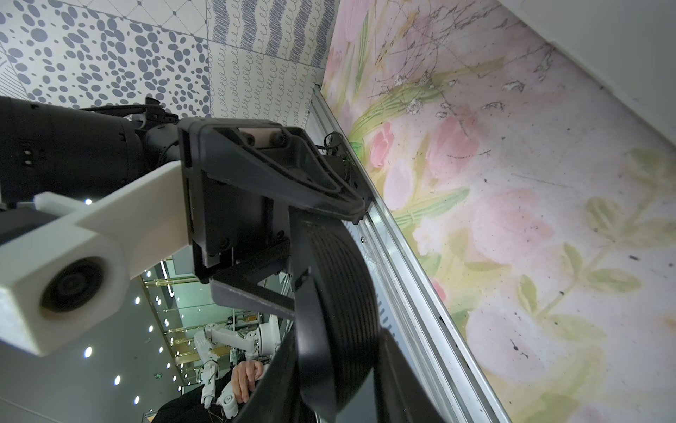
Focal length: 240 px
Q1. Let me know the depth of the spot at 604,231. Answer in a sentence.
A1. The depth of the spot at 604,231 is 14.8 centimeters.

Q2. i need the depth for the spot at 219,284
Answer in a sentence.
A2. The depth of the spot at 219,284 is 14.2 centimeters.

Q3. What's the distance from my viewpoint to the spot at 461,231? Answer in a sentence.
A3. The spot at 461,231 appears at a camera distance of 23.9 centimeters.

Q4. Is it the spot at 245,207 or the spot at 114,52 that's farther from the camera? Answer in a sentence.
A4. Measured from the camera, the farther of the spot at 245,207 and the spot at 114,52 is the spot at 114,52.

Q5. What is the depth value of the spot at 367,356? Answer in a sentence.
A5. The spot at 367,356 has a depth from the camera of 7.7 centimeters.

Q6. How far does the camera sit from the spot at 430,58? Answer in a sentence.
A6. From the lens, the spot at 430,58 is about 27.6 centimeters away.

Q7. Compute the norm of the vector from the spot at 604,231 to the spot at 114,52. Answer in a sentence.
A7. The straight-line distance between the spot at 604,231 and the spot at 114,52 is 76.2 centimeters.

